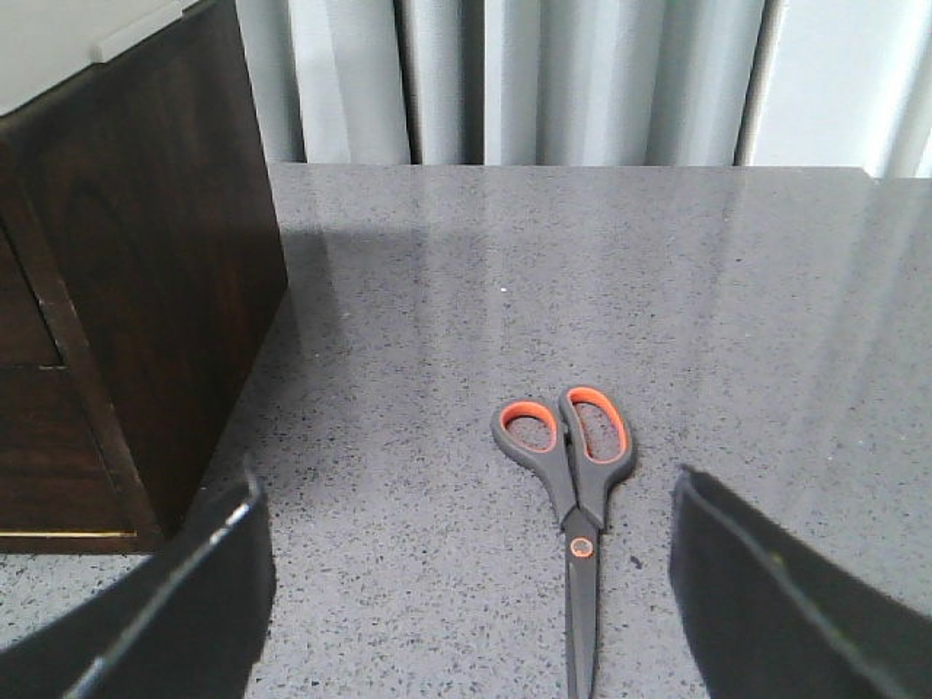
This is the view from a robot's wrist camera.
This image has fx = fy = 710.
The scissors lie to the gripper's right.
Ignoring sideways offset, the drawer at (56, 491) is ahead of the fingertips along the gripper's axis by 17.9cm.
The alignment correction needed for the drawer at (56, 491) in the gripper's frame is 18.3cm to the left and 10.7cm down.
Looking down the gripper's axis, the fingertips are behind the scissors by 22.0cm.
